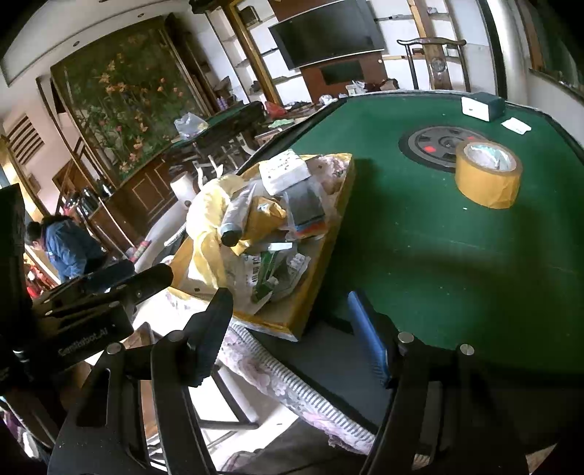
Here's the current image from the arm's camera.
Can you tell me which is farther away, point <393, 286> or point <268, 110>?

point <268, 110>

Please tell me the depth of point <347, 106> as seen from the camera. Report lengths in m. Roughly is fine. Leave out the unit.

0.72

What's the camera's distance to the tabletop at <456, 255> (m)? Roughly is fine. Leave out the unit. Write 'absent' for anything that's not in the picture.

0.21

